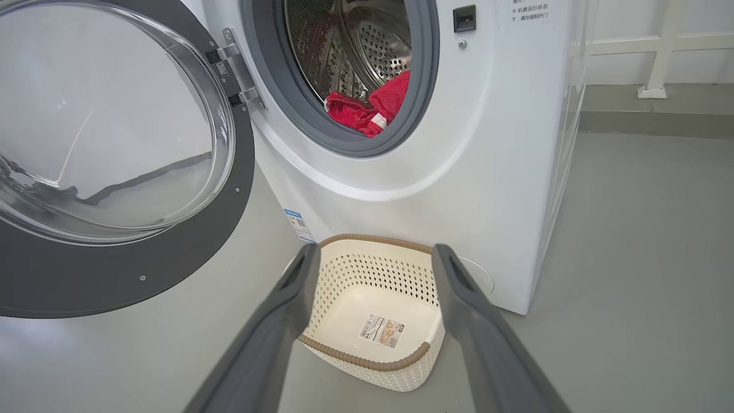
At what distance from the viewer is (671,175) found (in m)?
0.65

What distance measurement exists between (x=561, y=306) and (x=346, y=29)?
736 millimetres

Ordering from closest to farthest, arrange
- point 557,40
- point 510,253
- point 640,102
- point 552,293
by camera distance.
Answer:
point 557,40, point 510,253, point 552,293, point 640,102

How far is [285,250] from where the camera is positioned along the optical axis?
79.2cm

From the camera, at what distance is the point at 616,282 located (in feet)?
1.60

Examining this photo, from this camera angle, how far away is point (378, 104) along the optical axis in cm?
47.1

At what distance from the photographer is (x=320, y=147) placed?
519 millimetres

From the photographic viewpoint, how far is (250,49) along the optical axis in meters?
0.46

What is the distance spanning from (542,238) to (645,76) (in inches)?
35.36

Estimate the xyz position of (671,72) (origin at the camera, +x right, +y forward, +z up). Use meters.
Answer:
(0.931, 0.812, 0.405)

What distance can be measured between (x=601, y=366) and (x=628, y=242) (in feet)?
0.92

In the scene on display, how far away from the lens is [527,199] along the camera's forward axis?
0.33 m

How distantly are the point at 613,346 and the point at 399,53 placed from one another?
2.349 ft

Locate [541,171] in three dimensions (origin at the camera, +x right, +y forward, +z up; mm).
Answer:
(189, 301, 36)

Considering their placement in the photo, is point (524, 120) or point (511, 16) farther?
point (524, 120)

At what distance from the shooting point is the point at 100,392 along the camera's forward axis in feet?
1.86

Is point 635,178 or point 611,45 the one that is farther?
point 611,45
